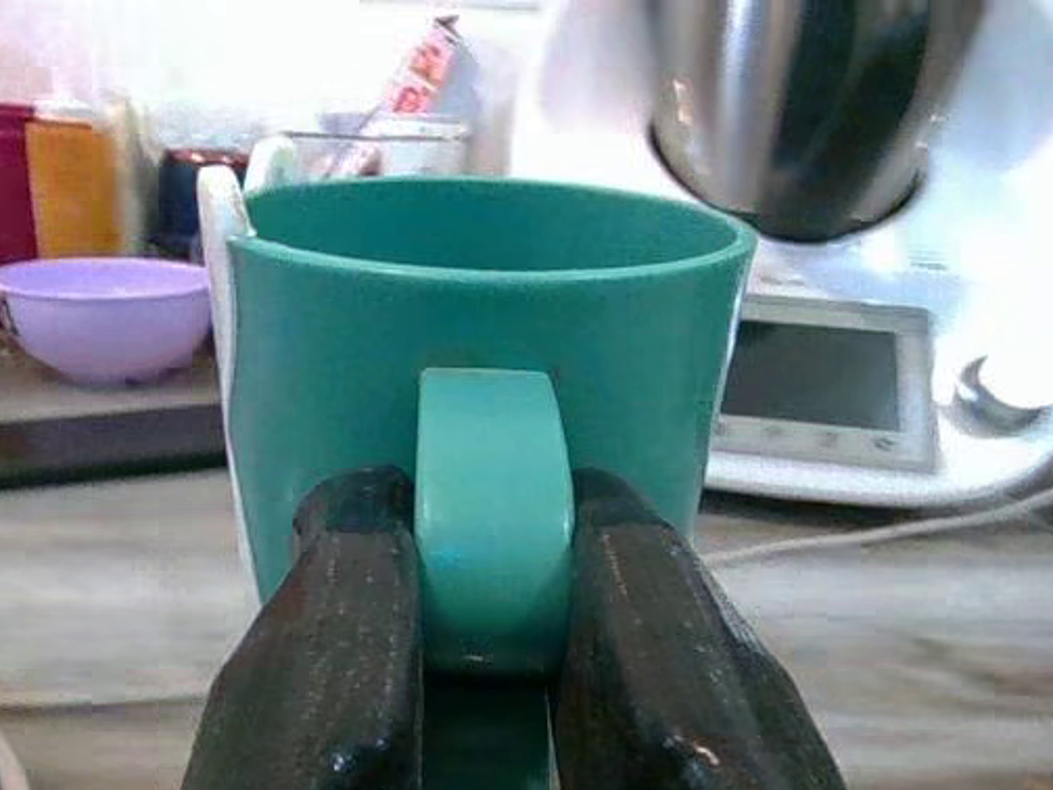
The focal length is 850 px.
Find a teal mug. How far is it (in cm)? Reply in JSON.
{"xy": [489, 335], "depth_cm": 9.2}
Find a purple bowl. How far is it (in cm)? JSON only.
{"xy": [99, 318], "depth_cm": 49.4}
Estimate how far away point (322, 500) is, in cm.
8.9
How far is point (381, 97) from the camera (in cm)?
62.6
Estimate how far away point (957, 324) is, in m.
0.404
